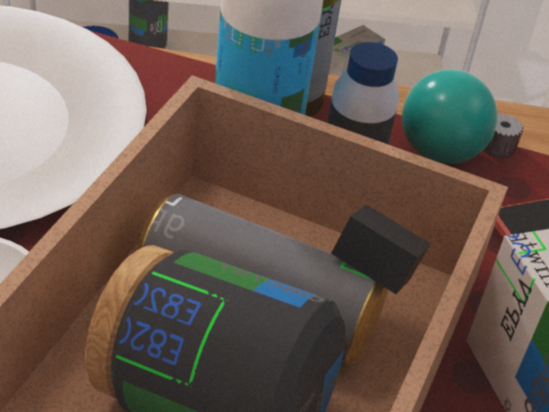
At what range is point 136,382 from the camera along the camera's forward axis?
0.47m

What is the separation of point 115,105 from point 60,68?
6.3cm

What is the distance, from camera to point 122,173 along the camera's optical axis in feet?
1.81

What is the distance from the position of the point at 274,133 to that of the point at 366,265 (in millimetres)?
117

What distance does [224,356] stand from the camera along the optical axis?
17.86 inches

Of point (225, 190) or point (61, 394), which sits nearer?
point (61, 394)

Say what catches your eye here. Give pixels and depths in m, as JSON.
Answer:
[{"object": "gear", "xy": [505, 136], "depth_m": 0.705}, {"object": "ball", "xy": [449, 116], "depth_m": 0.660}, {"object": "block", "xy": [380, 248], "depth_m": 0.530}]

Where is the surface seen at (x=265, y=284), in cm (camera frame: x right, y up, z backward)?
(-0.4, -3.7, -48.2)

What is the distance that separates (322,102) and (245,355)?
1.045ft

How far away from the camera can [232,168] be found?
0.64 metres

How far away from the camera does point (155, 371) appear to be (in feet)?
1.52

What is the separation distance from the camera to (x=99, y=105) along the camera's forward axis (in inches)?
27.34

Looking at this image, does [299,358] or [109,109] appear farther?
[109,109]

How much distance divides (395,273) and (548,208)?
0.603 feet

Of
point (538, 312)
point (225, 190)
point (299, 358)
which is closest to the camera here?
point (299, 358)

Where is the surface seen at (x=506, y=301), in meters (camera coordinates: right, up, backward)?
(0.122, -0.050, -0.537)

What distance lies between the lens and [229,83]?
0.62 m

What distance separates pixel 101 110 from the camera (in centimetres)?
69.0
